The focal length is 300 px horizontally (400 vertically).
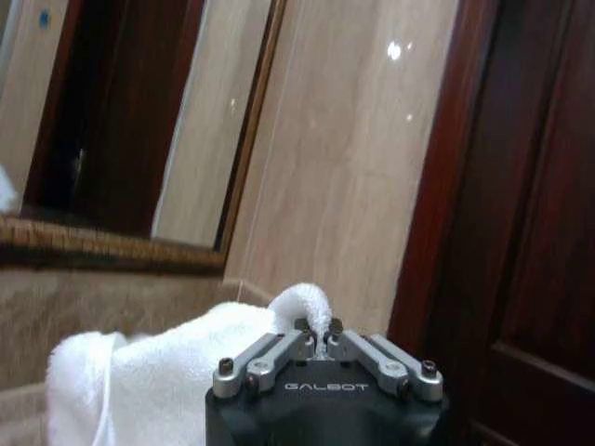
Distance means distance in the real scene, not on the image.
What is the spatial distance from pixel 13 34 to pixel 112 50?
561 mm

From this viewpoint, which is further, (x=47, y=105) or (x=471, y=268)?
(x=47, y=105)

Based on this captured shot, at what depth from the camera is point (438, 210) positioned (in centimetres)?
57.8

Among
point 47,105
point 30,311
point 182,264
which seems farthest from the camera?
point 47,105

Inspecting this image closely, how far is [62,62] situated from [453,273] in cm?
147.7

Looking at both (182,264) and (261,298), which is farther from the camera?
(261,298)

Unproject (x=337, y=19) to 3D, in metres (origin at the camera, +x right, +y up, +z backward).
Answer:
(0.086, 0.380, -0.741)

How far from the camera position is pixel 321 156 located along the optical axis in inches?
28.40

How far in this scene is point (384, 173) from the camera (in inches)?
25.91

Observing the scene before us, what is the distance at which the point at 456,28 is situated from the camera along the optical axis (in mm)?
597

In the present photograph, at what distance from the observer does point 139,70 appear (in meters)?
1.15

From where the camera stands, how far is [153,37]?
113.0cm

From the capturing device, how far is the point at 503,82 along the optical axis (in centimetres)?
66.0

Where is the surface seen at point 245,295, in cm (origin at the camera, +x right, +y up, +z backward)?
(-13.9, -12.9, -73.5)

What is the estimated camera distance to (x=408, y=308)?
57.6 centimetres

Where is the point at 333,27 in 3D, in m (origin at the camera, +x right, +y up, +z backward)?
(0.075, 0.368, -0.744)

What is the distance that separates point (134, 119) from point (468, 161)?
43.71 inches

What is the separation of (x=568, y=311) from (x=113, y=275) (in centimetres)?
81.8

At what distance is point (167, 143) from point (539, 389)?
3.423 feet

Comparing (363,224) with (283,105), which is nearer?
(363,224)

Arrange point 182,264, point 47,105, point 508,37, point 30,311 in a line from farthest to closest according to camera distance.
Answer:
point 47,105 → point 508,37 → point 182,264 → point 30,311

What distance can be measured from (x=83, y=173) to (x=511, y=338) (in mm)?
1475

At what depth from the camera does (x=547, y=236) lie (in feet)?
1.97
